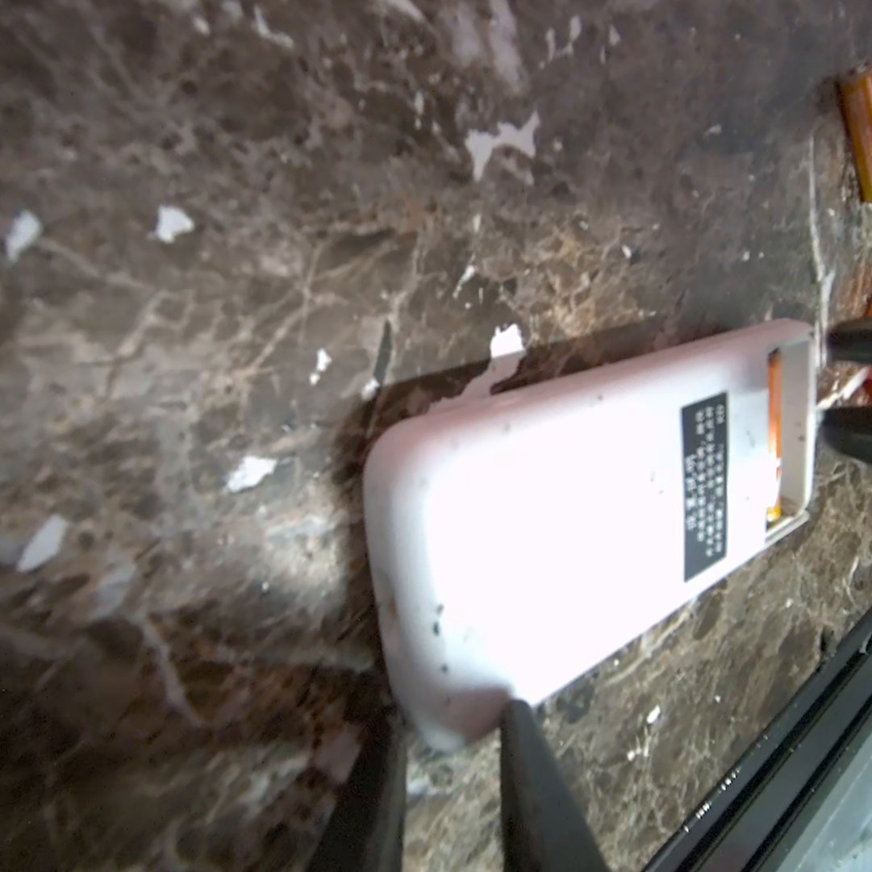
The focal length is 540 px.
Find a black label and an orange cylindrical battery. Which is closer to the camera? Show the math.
Black label: at (703, 419), depth ≈ 11.5 cm
Orange cylindrical battery: at (865, 112), depth ≈ 17.5 cm
Compare the depths: 11.5 < 17.5
Closer: black label
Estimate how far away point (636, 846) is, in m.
0.150
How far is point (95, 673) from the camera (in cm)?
7.2
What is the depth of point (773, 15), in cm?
15.1
